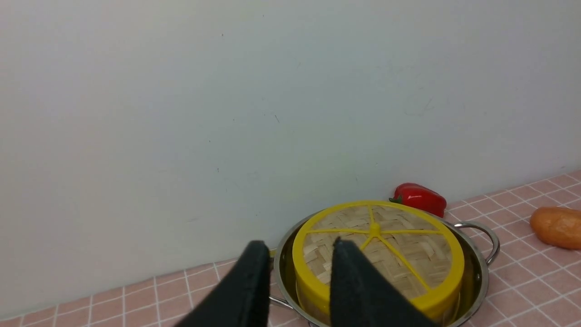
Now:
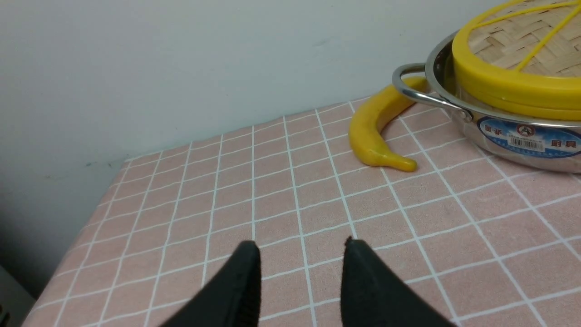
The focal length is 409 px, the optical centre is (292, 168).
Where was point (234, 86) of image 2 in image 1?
[108, 254]
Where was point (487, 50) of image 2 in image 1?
[314, 261]
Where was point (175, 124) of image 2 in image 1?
[42, 289]
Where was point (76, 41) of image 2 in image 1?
out of view
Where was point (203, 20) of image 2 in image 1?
[83, 204]
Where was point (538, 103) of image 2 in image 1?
hidden
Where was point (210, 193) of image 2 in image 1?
out of view
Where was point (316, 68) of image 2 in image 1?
[187, 239]
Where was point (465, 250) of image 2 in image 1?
out of view
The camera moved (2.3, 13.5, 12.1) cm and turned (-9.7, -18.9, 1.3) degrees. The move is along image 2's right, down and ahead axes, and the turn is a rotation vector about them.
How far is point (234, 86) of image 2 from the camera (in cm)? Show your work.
In image 1: (108, 254)
Lens distortion: small
Corrected for the turn = (108, 254) rotated by (9.7, 18.9, -1.3) degrees = (257, 181)
Disparity in y = 181 - 86 = 95 px
Pixels from centre = 181 - 168 = 13 px
Depth = (focal length * move down - pixels from centre * move ahead) / disparity = (409 * 13.5 - 13 * 12.1) / 95 = (5521.5 - 157.3) / 95 = 5364.2 / 95 = 56.5 cm
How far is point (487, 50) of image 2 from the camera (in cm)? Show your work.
In image 1: (314, 261)
Lens distortion: small
Corrected for the turn = (314, 261) rotated by (9.7, 18.9, -1.3) degrees = (456, 192)
Disparity in y = 192 - 50 = 142 px
Pixels from centre = 192 - 168 = 24 px
Depth = (focal length * move down - pixels from centre * move ahead) / disparity = (409 * 13.5 - 24 * 12.1) / 142 = (5521.5 - 290.4) / 142 = 5231.1 / 142 = 36.8 cm
